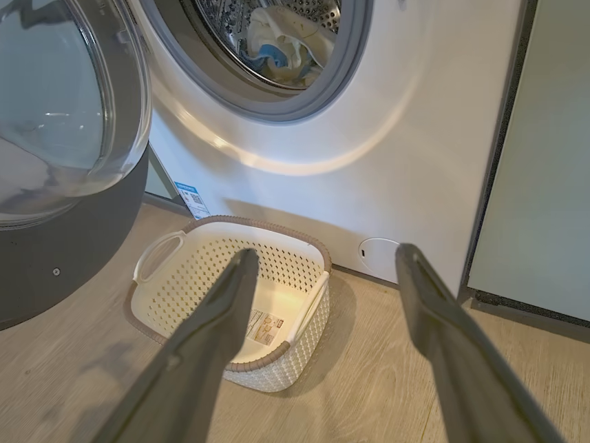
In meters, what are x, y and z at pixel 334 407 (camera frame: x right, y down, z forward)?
(0.057, 0.268, 0.486)

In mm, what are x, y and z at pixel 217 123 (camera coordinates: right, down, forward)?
(-124, -157, 549)

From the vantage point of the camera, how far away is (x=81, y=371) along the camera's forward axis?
0.637 metres

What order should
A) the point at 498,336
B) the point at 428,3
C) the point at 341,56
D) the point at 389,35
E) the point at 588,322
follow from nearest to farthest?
the point at 428,3, the point at 389,35, the point at 341,56, the point at 588,322, the point at 498,336

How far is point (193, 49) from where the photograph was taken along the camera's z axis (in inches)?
19.42

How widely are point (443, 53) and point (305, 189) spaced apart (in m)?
0.285

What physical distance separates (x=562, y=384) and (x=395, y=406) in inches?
9.37

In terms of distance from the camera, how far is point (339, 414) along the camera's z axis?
0.478 m

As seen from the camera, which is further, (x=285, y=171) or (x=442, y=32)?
(x=285, y=171)

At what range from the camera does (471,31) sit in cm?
25.9

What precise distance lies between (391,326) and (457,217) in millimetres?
237

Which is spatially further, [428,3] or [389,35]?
[389,35]

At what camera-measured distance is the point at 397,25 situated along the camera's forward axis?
303 millimetres

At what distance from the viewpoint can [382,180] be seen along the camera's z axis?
427 millimetres

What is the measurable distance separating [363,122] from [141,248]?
2.188ft

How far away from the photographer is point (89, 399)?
0.593 metres

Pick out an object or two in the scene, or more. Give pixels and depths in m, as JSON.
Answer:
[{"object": "cream basket", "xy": [212, 262], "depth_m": 0.661}, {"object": "clothes", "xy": [284, 38], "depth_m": 0.509}, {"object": "blue QR sticker", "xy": [191, 200], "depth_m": 0.761}]

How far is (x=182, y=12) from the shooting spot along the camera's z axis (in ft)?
1.584
